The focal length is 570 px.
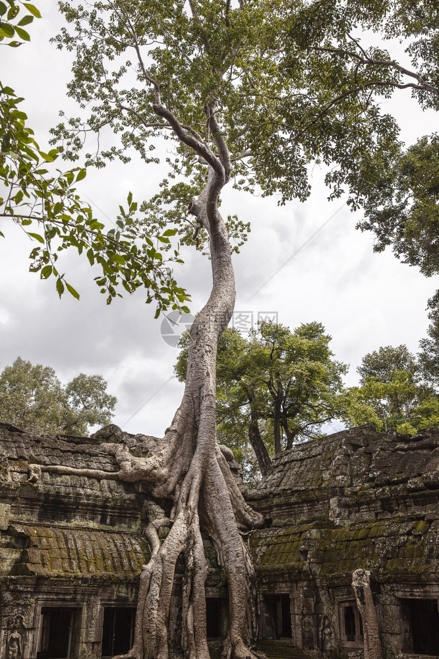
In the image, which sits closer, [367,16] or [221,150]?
[367,16]

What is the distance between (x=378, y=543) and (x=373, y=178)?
230 inches

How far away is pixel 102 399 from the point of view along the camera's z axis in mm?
25406

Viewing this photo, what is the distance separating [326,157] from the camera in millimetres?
9414

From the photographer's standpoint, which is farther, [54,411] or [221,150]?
[54,411]

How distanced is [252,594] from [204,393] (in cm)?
373

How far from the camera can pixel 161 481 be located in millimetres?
10312

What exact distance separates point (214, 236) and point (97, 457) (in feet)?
20.9

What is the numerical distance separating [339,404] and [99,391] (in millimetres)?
10741

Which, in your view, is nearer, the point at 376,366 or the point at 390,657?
the point at 390,657

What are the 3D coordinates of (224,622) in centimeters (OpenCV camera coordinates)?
(8, 492, 964)

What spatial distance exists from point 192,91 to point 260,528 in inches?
353

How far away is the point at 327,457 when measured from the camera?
10.5m

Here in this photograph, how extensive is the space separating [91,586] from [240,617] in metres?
2.53

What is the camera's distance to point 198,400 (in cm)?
1153

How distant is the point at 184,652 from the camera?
8.56 meters

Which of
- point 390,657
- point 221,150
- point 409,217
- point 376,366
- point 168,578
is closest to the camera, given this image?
point 390,657

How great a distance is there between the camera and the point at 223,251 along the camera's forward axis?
1413 centimetres

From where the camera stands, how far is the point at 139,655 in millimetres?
8234

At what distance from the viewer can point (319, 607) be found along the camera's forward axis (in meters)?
8.49

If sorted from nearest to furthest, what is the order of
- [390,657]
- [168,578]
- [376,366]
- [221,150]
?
[390,657] < [168,578] < [221,150] < [376,366]

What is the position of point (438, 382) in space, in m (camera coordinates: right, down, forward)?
(9.15, 2.21, 23.97)

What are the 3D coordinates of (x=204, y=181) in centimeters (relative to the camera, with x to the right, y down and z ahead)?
(-46, -464, 1800)
